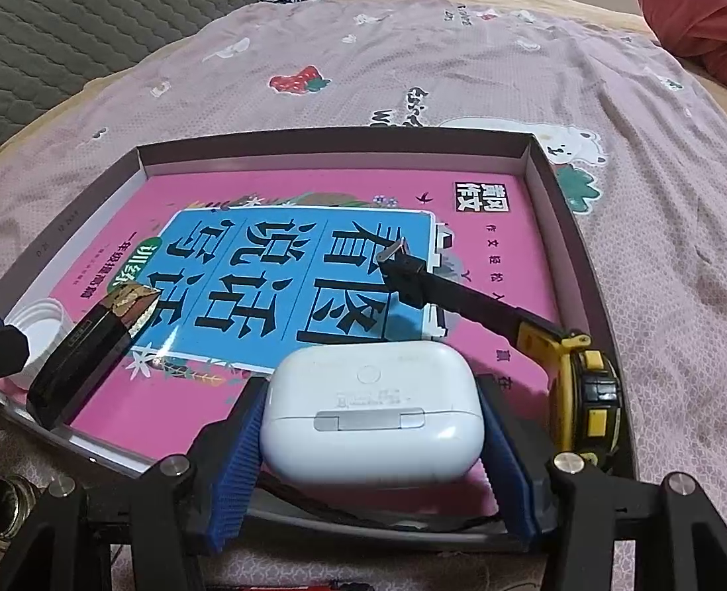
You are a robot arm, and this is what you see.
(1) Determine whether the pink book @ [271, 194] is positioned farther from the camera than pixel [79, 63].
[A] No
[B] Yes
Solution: [A]
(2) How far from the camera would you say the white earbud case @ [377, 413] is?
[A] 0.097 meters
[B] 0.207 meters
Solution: [A]
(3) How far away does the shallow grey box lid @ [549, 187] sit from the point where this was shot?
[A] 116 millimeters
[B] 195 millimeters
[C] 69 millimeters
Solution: [B]
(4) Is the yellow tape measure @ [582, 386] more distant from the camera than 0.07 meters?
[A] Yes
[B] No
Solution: [A]
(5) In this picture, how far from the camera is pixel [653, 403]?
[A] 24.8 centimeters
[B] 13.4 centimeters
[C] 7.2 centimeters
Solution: [B]
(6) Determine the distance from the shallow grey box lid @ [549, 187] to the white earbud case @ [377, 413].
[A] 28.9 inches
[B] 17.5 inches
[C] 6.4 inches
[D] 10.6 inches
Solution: [C]
